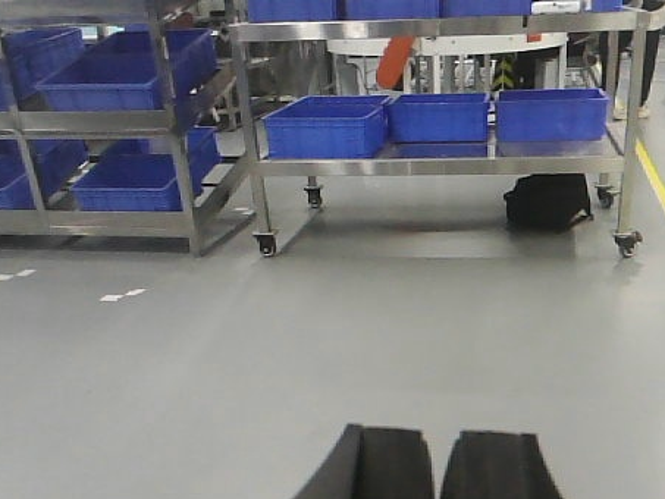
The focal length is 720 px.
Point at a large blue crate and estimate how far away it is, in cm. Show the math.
Location: (571, 113)
Edge pixels: (496, 114), (605, 114)
Size in pixels = 605 − 496 = 109 px
Actual size ≈ 41.8 cm
Depth = focal length × actual size / size in pixels = 720 × 41.8 / 109 = 276.1 cm
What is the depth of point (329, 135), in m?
2.655
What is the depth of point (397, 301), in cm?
239.0
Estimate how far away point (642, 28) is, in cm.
236.5
